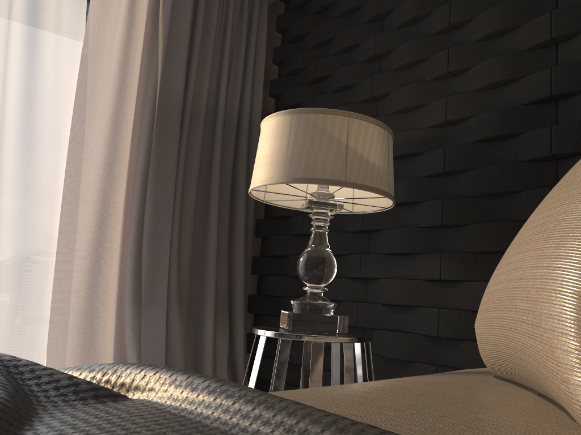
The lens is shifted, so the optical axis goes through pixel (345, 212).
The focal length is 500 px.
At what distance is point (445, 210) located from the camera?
182cm

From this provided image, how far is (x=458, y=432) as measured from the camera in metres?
0.36

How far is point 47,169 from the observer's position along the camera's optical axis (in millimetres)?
1984

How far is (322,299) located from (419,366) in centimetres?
54

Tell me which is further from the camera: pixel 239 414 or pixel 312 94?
pixel 312 94

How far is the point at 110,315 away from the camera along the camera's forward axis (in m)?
2.05

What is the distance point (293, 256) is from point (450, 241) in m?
0.88

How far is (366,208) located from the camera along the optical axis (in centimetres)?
176

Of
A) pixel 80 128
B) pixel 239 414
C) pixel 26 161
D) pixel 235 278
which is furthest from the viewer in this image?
pixel 235 278

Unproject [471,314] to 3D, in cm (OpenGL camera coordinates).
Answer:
(43, -35, -170)

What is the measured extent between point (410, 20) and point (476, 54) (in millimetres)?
408

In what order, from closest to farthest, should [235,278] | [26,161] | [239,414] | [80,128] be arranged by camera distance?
[239,414]
[26,161]
[80,128]
[235,278]

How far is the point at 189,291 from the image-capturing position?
2458 millimetres

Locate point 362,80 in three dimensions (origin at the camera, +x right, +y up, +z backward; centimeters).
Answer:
(8, 61, -230)

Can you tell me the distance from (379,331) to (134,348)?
1.00 metres

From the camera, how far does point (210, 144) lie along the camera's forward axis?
2627 millimetres

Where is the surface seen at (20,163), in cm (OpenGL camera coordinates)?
(-126, 19, -194)

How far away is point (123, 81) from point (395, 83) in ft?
3.96

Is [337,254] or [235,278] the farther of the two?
[235,278]

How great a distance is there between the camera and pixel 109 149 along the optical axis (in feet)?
7.10

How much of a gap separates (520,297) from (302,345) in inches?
75.9

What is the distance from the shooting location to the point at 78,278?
204cm

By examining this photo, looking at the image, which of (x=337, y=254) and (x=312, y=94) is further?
(x=312, y=94)
